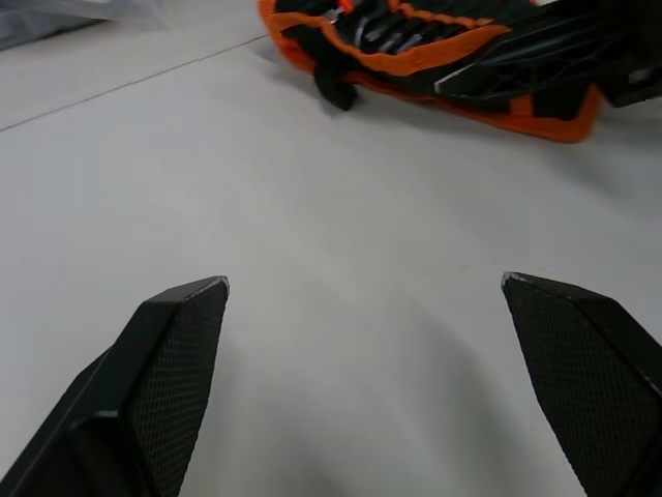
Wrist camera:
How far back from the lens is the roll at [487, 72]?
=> The depth is 17.8 cm.
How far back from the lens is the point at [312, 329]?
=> The depth is 13.2 cm.
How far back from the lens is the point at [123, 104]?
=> The depth is 23.5 cm.
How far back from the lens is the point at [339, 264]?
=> The depth is 15.1 cm.
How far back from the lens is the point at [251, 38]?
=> The depth is 28.4 cm.
